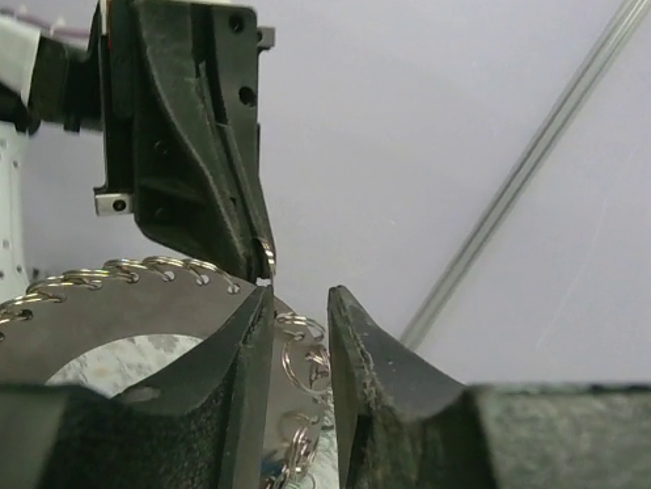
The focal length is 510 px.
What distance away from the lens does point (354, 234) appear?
3.086 ft

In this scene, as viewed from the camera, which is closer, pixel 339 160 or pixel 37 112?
pixel 37 112

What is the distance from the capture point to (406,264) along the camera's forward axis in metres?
1.020

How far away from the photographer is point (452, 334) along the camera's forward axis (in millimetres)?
1047

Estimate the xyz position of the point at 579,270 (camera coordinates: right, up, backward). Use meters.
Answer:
(0.412, -0.042, -0.846)

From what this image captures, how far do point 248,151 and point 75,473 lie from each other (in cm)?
17.6

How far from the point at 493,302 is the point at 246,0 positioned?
676 millimetres

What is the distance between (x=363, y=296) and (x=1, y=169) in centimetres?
69.3

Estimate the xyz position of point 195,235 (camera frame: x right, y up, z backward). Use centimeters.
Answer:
(-5.2, 0.4, -20.5)

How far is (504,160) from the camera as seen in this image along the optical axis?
96.3cm

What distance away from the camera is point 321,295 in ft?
3.254

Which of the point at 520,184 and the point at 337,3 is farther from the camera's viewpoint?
the point at 520,184

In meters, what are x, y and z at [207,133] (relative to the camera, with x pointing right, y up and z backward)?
(-0.045, 0.043, -0.194)

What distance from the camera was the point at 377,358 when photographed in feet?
0.303

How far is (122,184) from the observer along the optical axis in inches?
9.12

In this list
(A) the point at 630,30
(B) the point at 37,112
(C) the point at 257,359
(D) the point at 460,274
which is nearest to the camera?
(C) the point at 257,359

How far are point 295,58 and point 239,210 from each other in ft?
2.016

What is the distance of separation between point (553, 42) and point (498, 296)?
454 millimetres

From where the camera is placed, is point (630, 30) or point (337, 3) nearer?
point (337, 3)

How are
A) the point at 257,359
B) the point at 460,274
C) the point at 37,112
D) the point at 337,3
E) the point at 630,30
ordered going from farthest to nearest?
the point at 460,274
the point at 630,30
the point at 337,3
the point at 37,112
the point at 257,359

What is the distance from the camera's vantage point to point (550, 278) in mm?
886

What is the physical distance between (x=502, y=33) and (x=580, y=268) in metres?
0.400

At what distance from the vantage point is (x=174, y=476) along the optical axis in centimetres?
4.9
